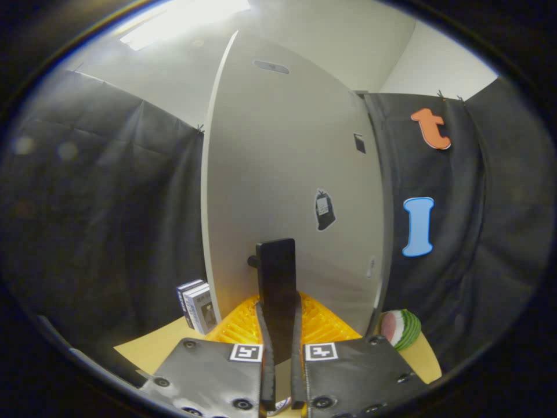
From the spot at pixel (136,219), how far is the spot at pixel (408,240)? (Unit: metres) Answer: 1.234 metres
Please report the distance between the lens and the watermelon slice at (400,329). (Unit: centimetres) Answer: 46.4 centimetres
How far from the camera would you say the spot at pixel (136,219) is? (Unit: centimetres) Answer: 65.0 centimetres
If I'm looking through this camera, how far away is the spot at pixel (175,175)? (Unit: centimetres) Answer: 87.1 centimetres
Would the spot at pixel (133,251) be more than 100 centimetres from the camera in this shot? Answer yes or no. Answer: no
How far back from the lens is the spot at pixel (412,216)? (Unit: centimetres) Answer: 72.1 centimetres
